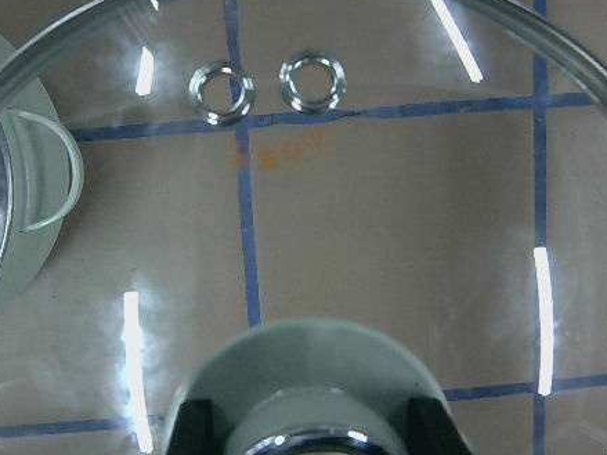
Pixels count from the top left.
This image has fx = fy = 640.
Checking: how far is pixel x=351, y=46 from pixel x=434, y=112?
(A) 9in
(B) 15in
(C) 3in
(D) 6in
(C)
Checking: how far is pixel x=321, y=419 from pixel x=165, y=2?
(A) 10in
(B) 5in
(C) 3in
(D) 7in
(B)
Checking: how far is pixel x=570, y=73 from pixel x=183, y=123?
(A) 4in
(B) 14in
(C) 24in
(D) 8in
(B)
Camera-to-pixel x=434, y=112 range?
(A) 13in
(B) 20in
(B)
Estimate how far from the lens pixel x=468, y=382 is.
(A) 21in
(B) 37in
(A)
